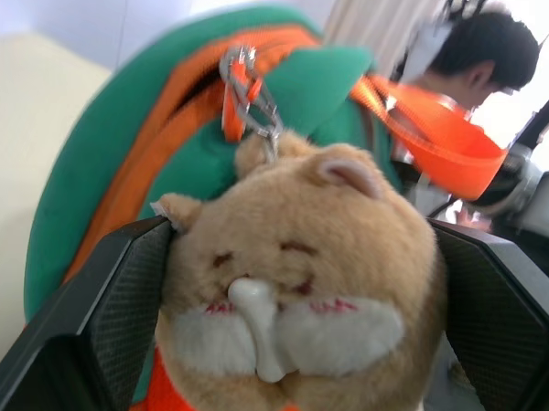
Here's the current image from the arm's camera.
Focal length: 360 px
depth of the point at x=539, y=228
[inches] 11 in
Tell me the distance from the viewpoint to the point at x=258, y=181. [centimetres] 9 cm
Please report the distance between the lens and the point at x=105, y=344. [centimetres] 6 cm
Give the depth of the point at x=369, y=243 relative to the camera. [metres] 0.07 m
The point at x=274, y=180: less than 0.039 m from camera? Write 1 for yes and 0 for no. 0
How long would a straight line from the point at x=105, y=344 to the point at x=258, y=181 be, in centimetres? 5 cm
